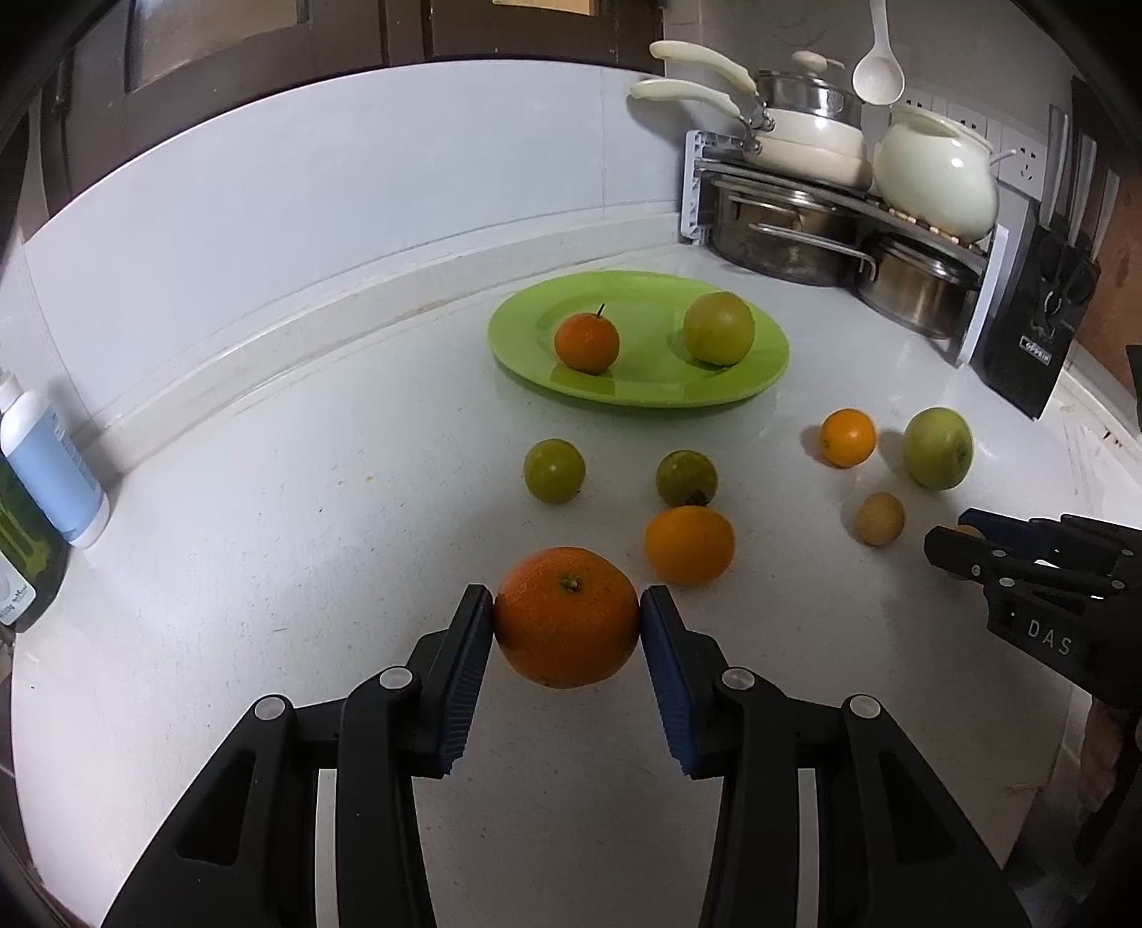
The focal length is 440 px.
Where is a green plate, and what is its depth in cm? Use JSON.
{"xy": [656, 372], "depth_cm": 27.7}
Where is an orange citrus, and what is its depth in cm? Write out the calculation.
Position in the image: (687, 542)
Edges: (689, 505), (689, 584)
Span in pixels = 584 - 505 = 79 px
True span ~ 3.1 cm
Distance = focal length * true span / span in pixels = 440 * 3.1 / 79 = 17.3 cm
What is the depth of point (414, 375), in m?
0.29
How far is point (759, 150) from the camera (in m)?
0.37
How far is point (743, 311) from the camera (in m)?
0.25
